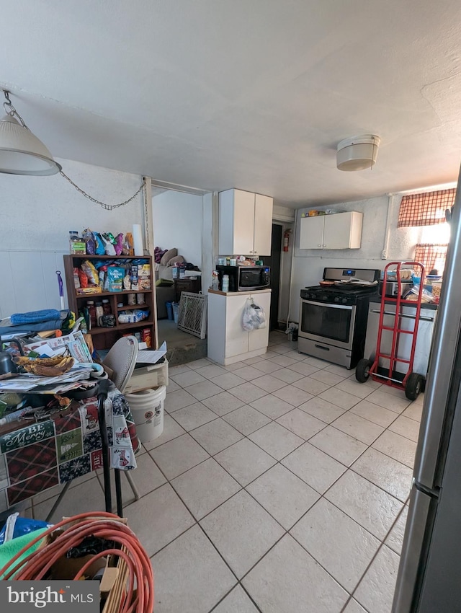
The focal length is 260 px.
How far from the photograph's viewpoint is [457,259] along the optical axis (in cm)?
51

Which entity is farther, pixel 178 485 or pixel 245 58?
pixel 178 485

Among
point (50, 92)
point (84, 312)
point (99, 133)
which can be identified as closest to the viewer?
point (50, 92)

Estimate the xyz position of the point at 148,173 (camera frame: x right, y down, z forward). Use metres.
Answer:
(-0.86, -1.39, 2.70)

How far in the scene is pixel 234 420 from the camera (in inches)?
85.4

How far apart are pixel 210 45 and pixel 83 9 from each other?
1.50ft

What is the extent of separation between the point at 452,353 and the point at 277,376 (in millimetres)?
2554

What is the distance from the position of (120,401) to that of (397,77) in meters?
1.90

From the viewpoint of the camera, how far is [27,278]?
2.23m

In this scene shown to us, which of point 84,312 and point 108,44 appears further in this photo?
point 84,312

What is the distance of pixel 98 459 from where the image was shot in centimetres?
105

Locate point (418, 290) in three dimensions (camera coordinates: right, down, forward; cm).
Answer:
(194, -16, 266)

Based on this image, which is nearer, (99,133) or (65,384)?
(65,384)

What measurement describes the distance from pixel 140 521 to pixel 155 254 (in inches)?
181

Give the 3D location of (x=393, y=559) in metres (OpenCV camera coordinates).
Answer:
(0.75, 1.16, 1.19)

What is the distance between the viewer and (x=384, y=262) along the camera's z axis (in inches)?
135

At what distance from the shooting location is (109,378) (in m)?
1.42

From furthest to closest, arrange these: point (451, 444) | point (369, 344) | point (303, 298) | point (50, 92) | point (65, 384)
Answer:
point (303, 298) > point (369, 344) > point (50, 92) > point (65, 384) > point (451, 444)

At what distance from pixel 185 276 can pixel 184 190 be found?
1.49 meters

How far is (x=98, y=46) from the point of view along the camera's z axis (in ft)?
3.47

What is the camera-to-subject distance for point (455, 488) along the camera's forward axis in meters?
0.55

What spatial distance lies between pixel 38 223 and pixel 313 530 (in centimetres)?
295

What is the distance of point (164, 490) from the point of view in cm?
152
